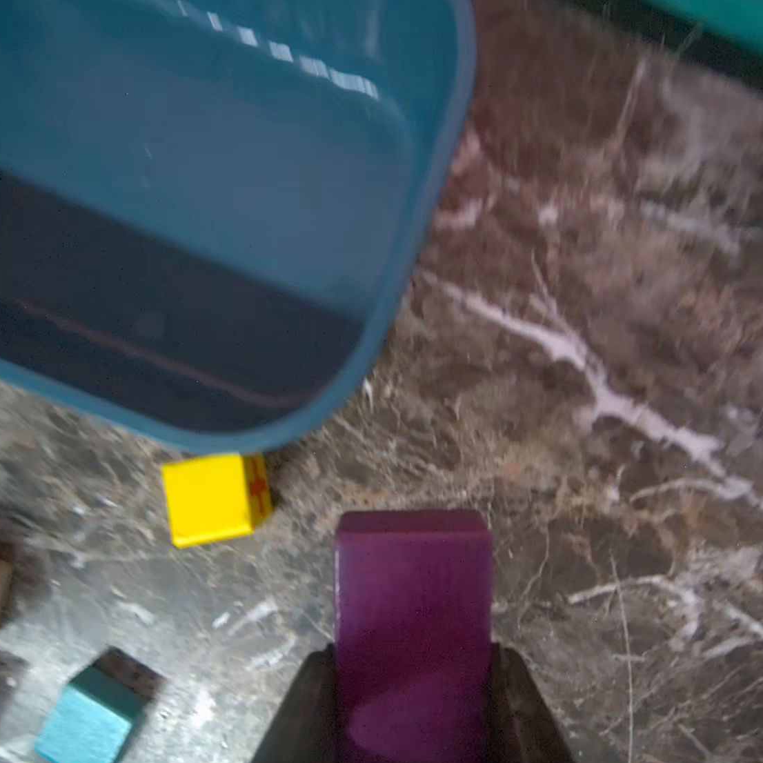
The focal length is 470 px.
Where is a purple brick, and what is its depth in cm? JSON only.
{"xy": [412, 559], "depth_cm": 8.6}
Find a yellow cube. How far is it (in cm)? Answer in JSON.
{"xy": [219, 495], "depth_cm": 16.8}
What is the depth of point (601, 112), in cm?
20.5
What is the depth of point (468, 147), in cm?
20.4
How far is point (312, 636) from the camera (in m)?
0.196
